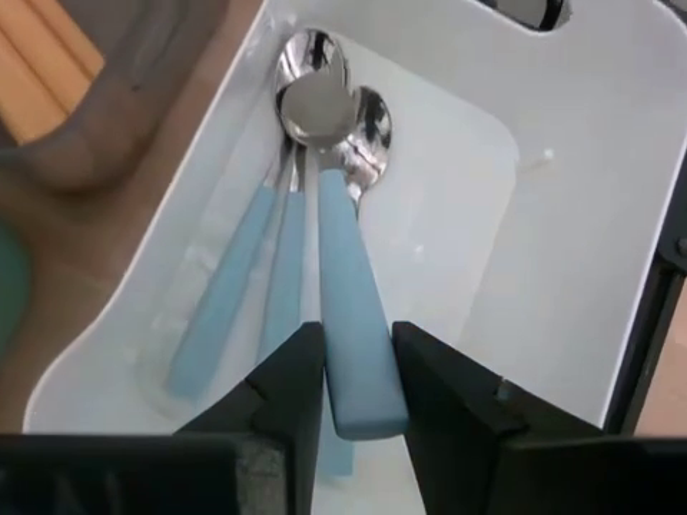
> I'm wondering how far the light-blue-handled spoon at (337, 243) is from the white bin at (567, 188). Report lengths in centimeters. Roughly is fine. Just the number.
11
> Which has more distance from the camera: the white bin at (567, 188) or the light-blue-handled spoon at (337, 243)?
white bin
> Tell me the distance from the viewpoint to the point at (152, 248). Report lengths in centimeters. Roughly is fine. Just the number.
14
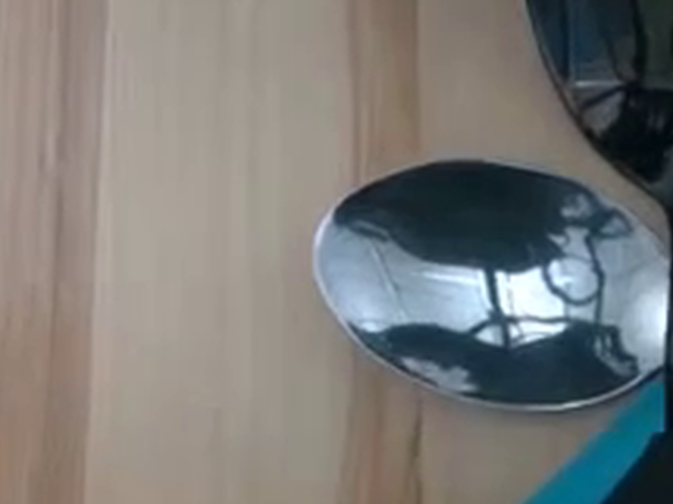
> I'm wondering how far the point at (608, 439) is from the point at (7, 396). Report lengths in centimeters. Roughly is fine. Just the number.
8
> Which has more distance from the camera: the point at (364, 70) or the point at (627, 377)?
point at (364, 70)
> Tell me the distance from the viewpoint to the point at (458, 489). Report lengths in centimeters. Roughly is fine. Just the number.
12
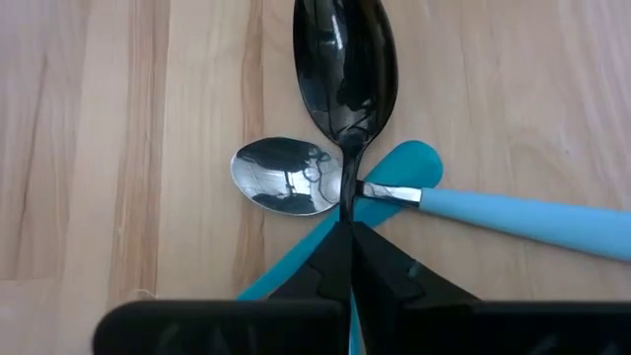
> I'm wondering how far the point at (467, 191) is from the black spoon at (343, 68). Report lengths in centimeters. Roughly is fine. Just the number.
6
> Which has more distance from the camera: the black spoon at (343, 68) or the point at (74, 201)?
point at (74, 201)
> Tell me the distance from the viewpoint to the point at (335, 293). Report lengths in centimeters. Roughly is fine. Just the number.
6
